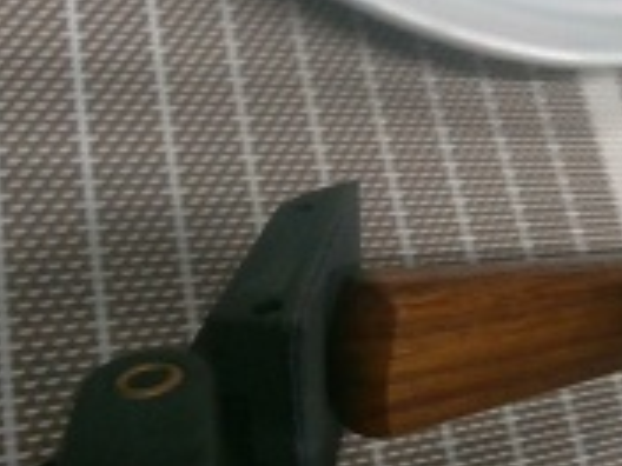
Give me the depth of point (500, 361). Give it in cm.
roughly 8.9 cm
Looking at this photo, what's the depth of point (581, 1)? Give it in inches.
roughly 6.3 in
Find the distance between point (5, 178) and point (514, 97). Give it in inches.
roughly 3.8 in
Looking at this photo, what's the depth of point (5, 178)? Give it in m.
roughly 0.125 m
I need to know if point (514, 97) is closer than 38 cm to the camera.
yes
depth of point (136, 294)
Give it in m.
roughly 0.124 m
